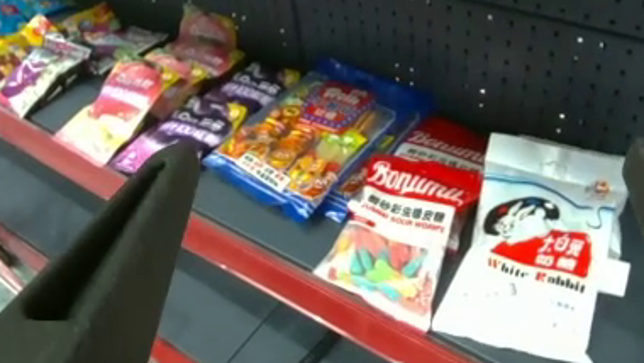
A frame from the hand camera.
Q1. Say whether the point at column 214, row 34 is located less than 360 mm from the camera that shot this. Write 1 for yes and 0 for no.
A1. 0

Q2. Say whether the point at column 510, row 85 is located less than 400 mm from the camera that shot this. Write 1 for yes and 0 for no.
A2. 0

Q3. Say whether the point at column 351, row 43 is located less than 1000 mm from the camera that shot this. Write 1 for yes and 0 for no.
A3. 1

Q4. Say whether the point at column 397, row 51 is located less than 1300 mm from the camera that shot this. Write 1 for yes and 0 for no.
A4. 1

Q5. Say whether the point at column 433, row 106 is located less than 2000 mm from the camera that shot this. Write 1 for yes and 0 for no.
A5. 1

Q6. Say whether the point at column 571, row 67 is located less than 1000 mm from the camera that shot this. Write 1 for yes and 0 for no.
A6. 1

